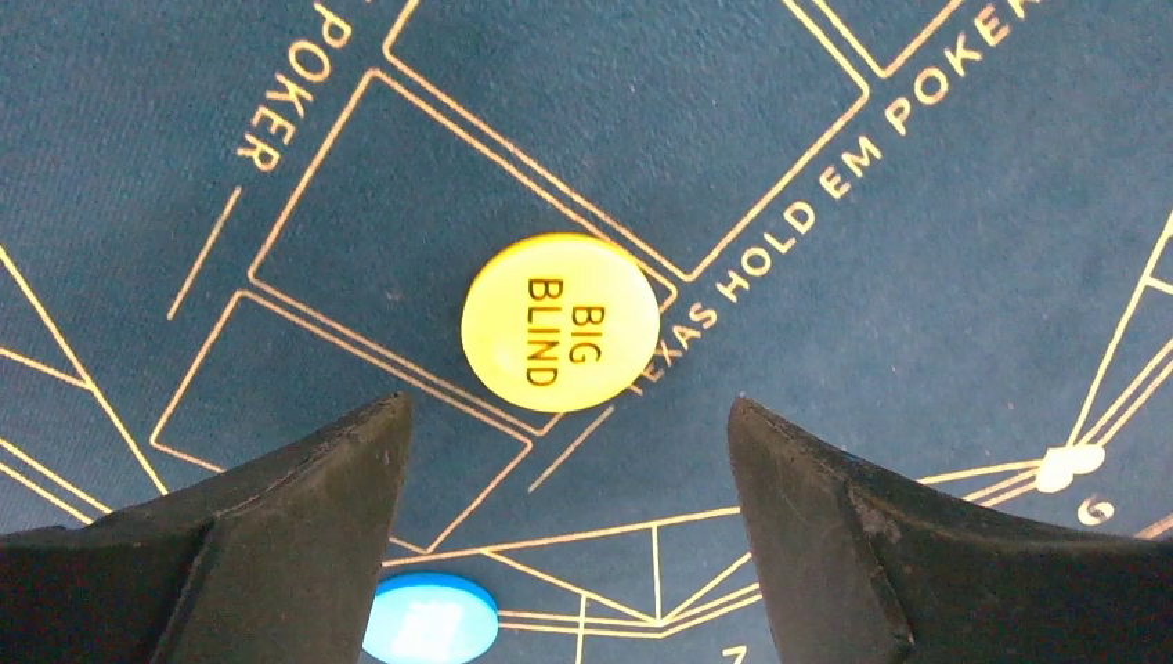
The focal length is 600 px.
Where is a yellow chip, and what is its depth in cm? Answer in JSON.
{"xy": [559, 324], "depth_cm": 15.1}
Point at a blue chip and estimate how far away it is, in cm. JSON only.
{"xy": [433, 623], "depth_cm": 21.2}
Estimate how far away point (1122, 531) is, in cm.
23.4
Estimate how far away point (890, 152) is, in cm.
14.2
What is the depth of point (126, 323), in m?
0.145
